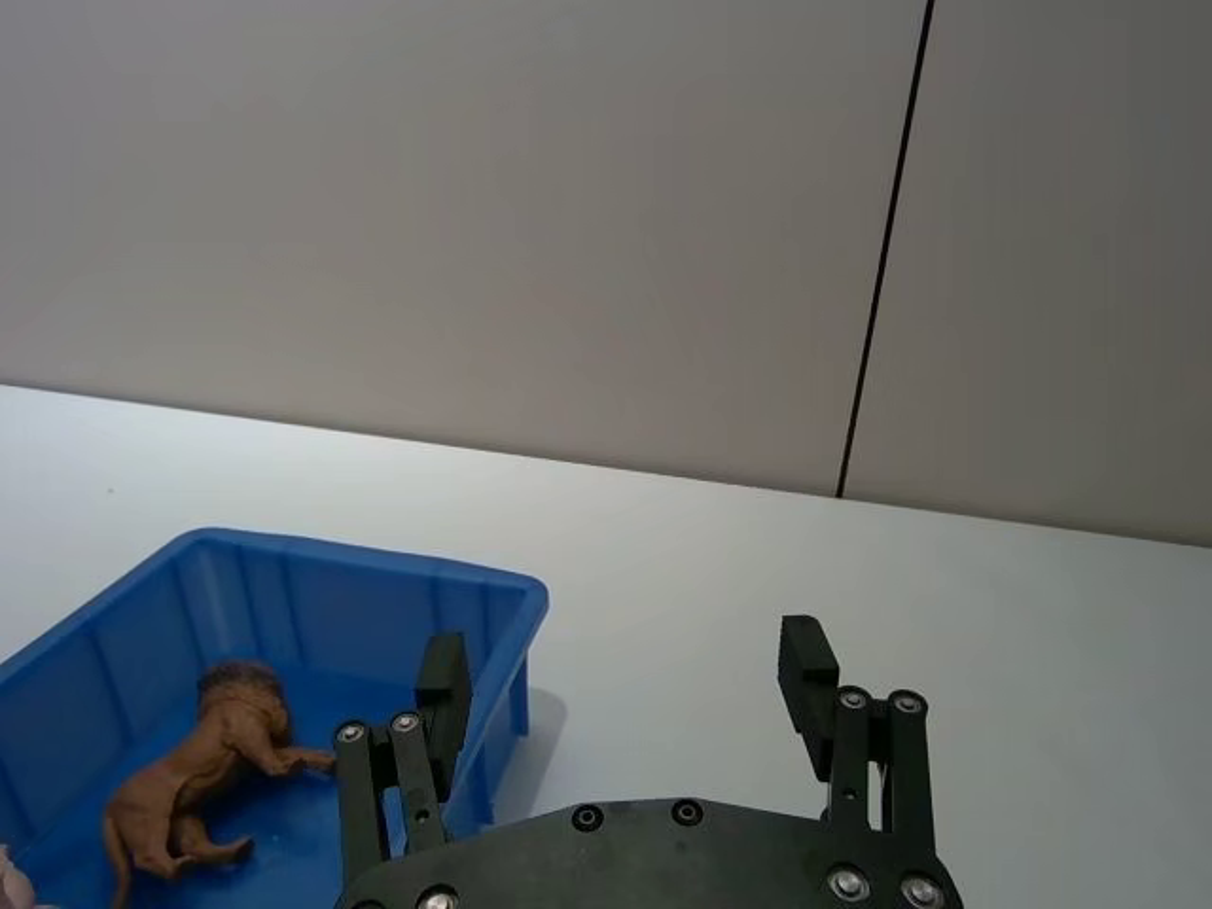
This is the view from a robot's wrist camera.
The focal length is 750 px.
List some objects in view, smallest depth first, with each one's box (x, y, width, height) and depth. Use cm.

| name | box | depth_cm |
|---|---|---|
| brown lion figurine | [102, 661, 233, 248] | 29.5 |
| blue plastic bin | [0, 530, 547, 379] | 29.7 |

